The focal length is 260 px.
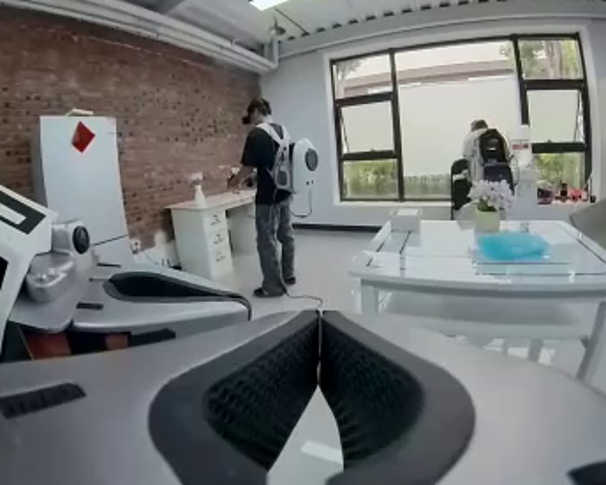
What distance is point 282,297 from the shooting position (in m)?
2.284

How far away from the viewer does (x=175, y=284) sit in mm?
187

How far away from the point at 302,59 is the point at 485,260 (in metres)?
3.842

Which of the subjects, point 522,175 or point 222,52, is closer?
point 522,175

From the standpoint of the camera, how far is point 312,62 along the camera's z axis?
3.276m

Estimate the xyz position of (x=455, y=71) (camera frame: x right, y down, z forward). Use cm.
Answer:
(201.3, -217.8, 268.3)

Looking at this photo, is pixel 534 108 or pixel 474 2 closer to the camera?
pixel 474 2

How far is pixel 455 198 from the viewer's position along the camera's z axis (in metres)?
2.890

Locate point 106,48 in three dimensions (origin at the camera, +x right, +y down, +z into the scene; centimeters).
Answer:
(-186.7, -165.4, 172.9)

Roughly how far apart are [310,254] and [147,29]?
2.946 meters

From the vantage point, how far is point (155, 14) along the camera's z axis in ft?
5.436

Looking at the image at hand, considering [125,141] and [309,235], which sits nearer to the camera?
[125,141]

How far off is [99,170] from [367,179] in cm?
327.6

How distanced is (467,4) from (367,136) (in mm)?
2218

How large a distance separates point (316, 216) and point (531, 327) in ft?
11.506

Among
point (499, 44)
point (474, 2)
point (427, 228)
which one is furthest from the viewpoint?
point (499, 44)

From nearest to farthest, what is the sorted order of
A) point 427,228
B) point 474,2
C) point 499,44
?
point 427,228 < point 474,2 < point 499,44

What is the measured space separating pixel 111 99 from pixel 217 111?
1.394 metres

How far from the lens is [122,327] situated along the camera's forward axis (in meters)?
0.130

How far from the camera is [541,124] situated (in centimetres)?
241.2

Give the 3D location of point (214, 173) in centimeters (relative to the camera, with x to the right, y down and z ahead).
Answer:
(-113.5, -83.6, 320.9)

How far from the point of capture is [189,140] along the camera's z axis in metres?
2.801

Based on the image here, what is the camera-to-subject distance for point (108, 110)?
1.941 meters
